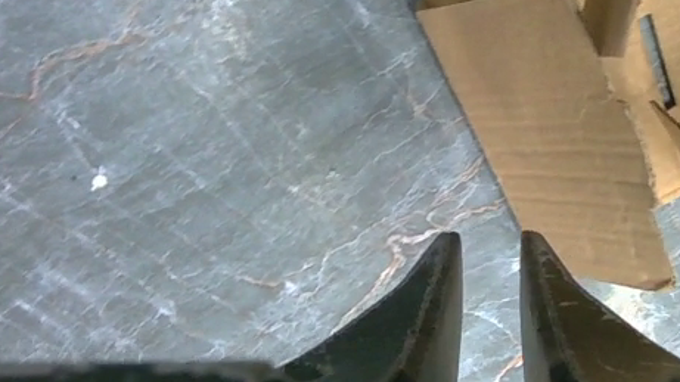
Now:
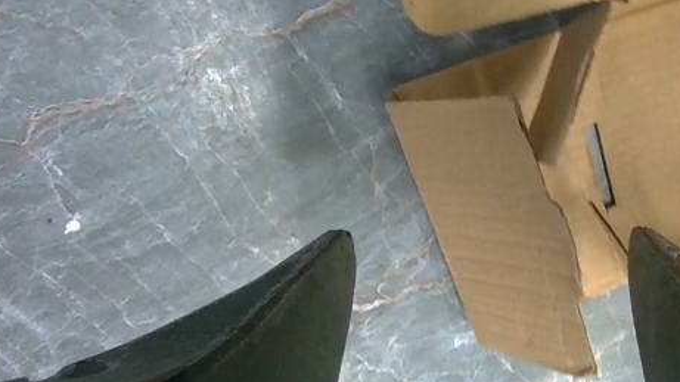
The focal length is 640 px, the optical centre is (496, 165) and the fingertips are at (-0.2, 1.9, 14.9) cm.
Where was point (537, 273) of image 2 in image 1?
[603, 184]
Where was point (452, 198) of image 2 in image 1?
[500, 111]
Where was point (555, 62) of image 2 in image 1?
out of view
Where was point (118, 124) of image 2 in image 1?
[129, 65]
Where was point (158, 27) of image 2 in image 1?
out of view
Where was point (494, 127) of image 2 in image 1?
[545, 22]
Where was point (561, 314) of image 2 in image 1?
[632, 226]
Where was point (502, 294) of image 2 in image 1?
[563, 211]
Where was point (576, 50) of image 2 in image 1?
out of view
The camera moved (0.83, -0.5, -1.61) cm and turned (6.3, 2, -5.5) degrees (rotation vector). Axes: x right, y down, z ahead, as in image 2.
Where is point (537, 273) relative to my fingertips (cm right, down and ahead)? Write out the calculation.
In image 1: (603, 184)
Lens distortion: small
With the camera's turn undone = (603, 184) rotated by (-6.3, -2, 5.5) degrees = (575, 264)
Shift in x = 575 - 537 = 38 px
Pixels from centre = 575 - 496 = 79 px
Depth = (focal length × move right - pixels from centre × move ahead) / shift = (640 × 0.83 - 79 × (-1.61)) / 38 = (531.2 - (-127.19)) / 38 = 658.39 / 38 = 17.3 cm
Right of the camera = (x - centre x) × depth / focal length = (537 - 496) × 17.3 / 640 = 1.1 cm
Down from the camera = (y - centre y) × depth / focal length = (273 - 165) × 17.3 / 640 = 2.9 cm
From the fingertips = (right, down, depth) - fingertips = (1.1, 2.9, 17.3) - (-0.2, 1.9, 14.9) = (1.3, 1.0, 2.4) cm
Between the fingers? no
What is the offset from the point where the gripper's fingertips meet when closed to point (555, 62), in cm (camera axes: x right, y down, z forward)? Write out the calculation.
In image 1: out of view, so can't triangulate
Estimated depth ≈ 17.5 cm
Right of the camera = (x - centre x) × depth / focal length = (555 - 496) × 17.5 / 640 = 1.6 cm
Down from the camera = (y - centre y) × depth / focal length = (62 - 165) × 17.5 / 640 = -2.8 cm
From the fingertips = (right, down, depth) - fingertips = (1.6, -2.8, 17.5) - (-0.2, 1.9, 14.9) = (1.8, -4.7, 2.6) cm
Between the fingers? no
